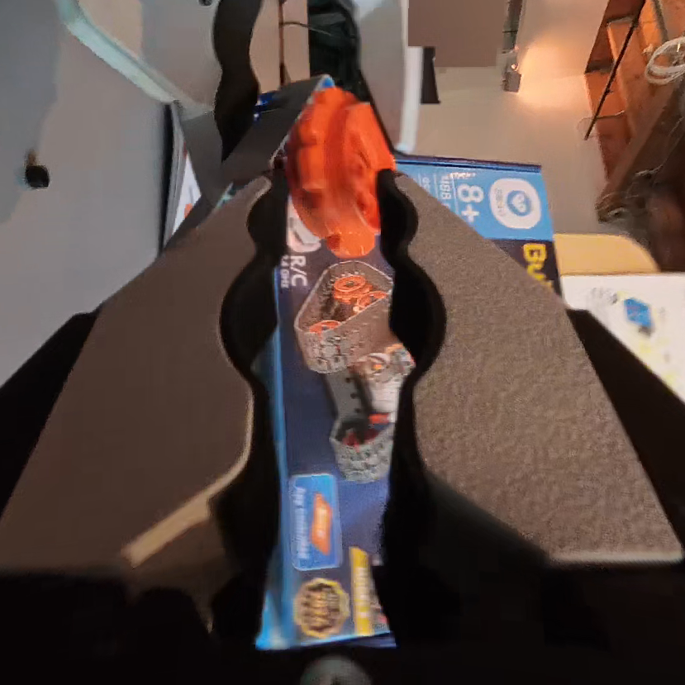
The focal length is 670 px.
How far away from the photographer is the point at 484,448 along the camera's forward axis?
7.8 centimetres

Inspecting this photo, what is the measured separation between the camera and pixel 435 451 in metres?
0.077

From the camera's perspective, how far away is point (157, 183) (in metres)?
0.311

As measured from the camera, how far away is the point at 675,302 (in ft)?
2.001

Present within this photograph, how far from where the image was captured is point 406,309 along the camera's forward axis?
0.349 ft

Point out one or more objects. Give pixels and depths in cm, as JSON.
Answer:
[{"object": "orange gear", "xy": [330, 180], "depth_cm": 14.0}, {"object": "printed toy box", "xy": [332, 430], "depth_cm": 44.0}]
